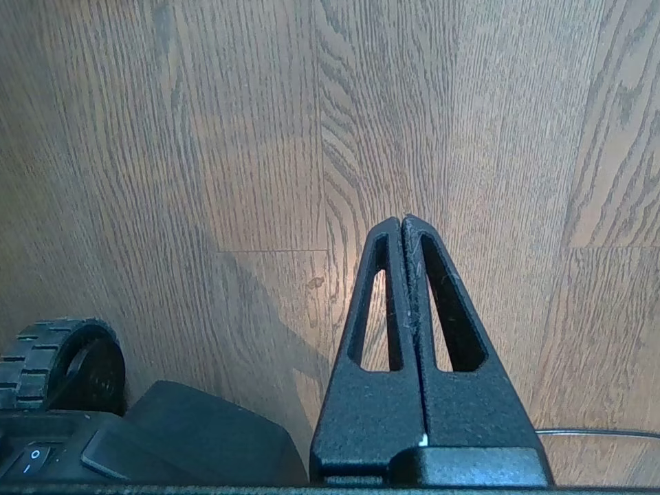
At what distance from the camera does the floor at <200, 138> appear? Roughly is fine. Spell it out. seventeen inches
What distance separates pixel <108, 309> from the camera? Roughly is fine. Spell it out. twenty-one inches
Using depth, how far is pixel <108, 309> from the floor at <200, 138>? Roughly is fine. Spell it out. nine inches
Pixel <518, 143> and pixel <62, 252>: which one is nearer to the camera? pixel <518, 143>
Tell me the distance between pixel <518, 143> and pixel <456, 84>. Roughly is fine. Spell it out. three inches
